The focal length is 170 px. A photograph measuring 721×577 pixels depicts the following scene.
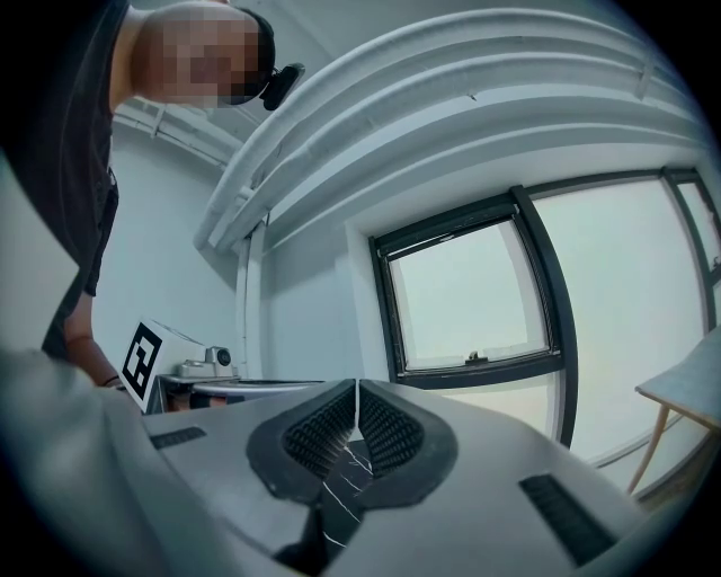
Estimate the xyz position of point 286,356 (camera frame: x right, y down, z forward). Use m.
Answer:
(-0.456, 0.395, 0.967)

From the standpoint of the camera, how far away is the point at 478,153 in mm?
532

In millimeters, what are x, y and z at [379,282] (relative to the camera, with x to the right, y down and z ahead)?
(105, -58, 978)

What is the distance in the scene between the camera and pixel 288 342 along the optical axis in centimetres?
97.3

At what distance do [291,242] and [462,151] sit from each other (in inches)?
43.96

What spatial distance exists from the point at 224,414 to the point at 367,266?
0.918m

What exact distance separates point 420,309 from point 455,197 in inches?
24.43

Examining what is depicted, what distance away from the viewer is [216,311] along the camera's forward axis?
3.442 ft

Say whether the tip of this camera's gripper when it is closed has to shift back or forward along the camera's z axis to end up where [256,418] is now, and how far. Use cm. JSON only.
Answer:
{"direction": "back", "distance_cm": 5.0}

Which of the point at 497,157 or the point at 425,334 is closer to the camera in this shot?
the point at 497,157

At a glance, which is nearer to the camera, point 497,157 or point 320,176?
point 497,157

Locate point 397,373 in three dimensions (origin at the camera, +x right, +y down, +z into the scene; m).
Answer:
(0.195, 0.439, 0.862)

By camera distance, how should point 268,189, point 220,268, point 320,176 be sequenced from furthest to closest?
point 220,268 → point 320,176 → point 268,189

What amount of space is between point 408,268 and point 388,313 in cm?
29.1

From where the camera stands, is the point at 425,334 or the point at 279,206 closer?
the point at 425,334

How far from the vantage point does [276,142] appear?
0.530 meters

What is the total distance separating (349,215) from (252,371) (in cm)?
100.0

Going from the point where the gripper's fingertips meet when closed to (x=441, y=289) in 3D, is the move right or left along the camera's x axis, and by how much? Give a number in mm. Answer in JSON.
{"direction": "right", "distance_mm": 438}

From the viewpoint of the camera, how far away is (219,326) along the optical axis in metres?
1.037

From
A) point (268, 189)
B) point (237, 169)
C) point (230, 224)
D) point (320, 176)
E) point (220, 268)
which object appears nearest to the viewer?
point (237, 169)

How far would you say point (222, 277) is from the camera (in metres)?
1.144

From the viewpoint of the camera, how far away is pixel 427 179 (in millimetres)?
641

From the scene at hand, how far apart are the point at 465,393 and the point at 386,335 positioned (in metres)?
0.525

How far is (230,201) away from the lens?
0.748 metres

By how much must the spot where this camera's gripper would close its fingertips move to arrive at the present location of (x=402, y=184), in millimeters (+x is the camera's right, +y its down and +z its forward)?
(201, -555, 597)

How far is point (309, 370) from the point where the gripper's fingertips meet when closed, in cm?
87.7

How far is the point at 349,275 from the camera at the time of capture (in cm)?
78.1
